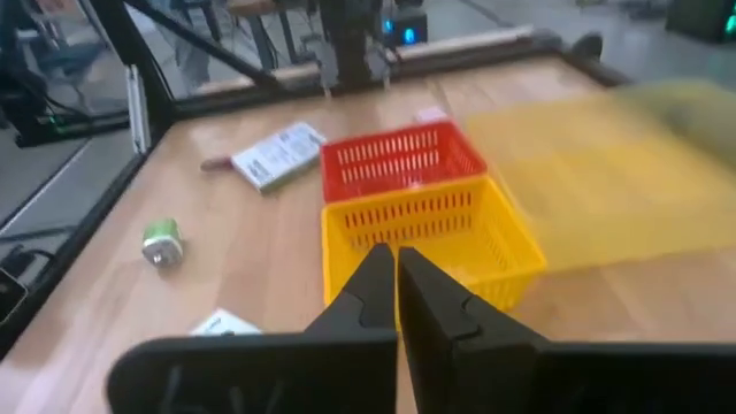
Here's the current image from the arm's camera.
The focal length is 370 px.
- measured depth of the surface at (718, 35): 252.6 cm.
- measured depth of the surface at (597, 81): 57.4 cm.
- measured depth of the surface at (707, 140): 39.3 cm.
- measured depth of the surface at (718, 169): 37.9 cm.
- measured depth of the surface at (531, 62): 67.5 cm.
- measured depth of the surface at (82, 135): 68.1 cm.
